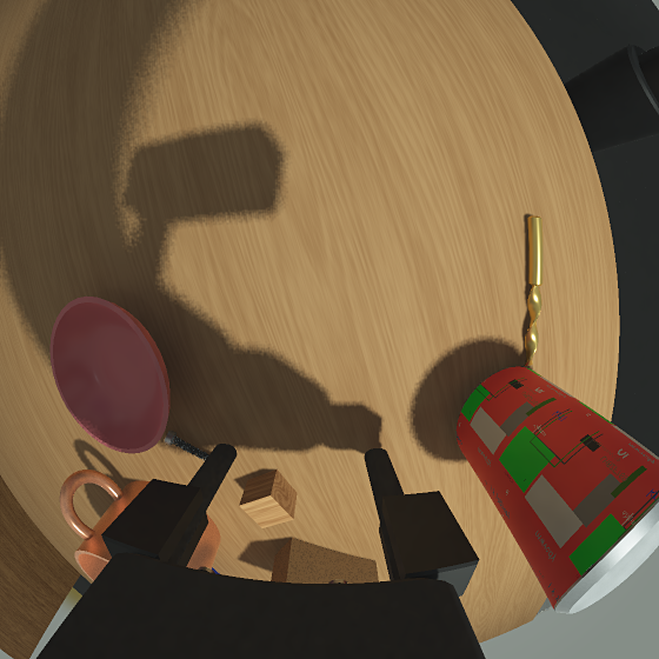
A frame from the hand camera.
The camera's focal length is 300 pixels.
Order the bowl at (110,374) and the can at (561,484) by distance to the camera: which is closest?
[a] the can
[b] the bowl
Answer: a
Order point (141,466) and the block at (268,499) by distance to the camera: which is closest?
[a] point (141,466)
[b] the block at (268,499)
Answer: b
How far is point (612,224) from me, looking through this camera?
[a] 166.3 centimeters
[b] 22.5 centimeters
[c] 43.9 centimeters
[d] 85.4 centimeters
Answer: d
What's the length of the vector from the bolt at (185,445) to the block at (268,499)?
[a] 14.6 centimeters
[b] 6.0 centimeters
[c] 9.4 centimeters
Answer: b
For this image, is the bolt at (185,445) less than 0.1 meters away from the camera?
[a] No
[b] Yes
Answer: a
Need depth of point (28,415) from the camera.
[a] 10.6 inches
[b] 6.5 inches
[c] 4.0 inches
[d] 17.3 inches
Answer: b
